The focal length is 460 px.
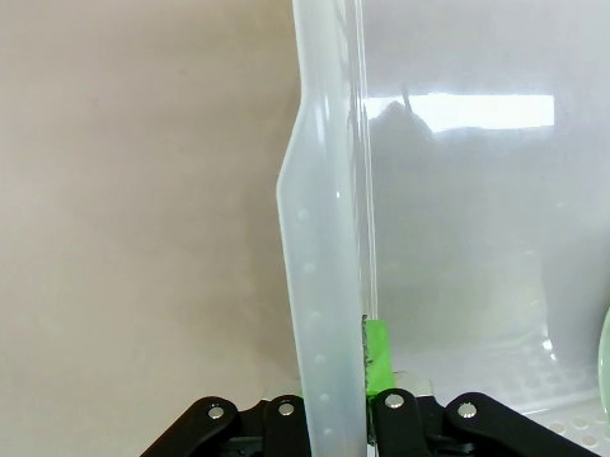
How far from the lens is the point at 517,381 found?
186mm

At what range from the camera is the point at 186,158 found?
16.0 centimetres

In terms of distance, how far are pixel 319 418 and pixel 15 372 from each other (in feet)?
0.555

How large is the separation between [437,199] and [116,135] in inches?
4.67

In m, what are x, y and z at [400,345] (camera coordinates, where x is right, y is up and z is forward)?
(0.038, -0.047, 0.178)

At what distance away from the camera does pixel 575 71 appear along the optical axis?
0.146 metres

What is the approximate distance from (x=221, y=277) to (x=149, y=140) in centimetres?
5.8

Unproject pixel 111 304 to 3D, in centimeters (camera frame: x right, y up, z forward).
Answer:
(-7.9, -3.1, 17.5)

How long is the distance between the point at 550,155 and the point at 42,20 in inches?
7.85

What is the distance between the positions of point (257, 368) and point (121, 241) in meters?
0.076

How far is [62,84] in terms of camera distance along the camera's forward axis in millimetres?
148

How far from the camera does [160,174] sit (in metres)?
0.161

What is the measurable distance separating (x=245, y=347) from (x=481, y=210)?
10.7cm

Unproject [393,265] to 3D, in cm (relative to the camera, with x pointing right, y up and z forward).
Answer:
(3.3, -1.4, 16.8)

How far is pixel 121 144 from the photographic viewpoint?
157 millimetres

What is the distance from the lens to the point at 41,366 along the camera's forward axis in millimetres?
182

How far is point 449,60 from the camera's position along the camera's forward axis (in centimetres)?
14.6

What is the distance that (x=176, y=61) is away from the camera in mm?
151

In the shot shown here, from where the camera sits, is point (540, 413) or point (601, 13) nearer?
point (601, 13)
